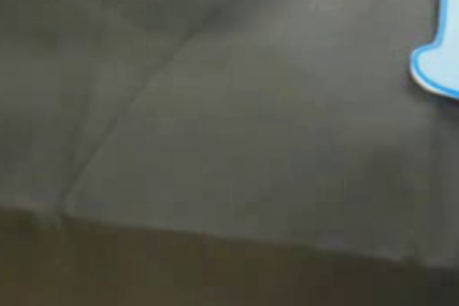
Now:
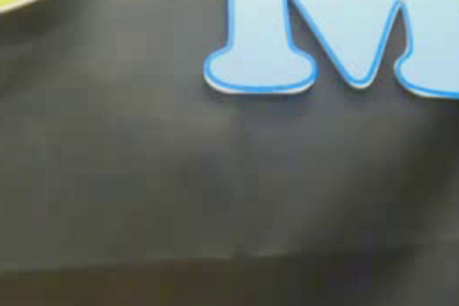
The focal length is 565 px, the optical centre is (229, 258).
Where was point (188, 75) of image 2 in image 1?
[391, 62]
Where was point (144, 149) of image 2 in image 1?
[339, 129]
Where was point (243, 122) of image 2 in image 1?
[438, 124]
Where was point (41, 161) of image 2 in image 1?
[228, 118]
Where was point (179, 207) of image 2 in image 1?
[362, 198]
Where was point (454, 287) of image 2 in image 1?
out of view
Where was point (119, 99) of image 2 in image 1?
[322, 71]
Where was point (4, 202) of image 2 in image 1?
[177, 153]
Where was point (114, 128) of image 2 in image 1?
[312, 99]
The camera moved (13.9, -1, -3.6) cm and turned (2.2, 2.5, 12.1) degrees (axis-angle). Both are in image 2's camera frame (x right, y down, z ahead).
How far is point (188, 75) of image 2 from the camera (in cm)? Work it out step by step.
In image 1: (391, 62)
Lens distortion: too large to triangulate
Depth ≈ 57.7 cm
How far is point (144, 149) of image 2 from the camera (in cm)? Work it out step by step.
In image 1: (339, 129)
Lens distortion: too large to triangulate
Depth ≈ 56.5 cm
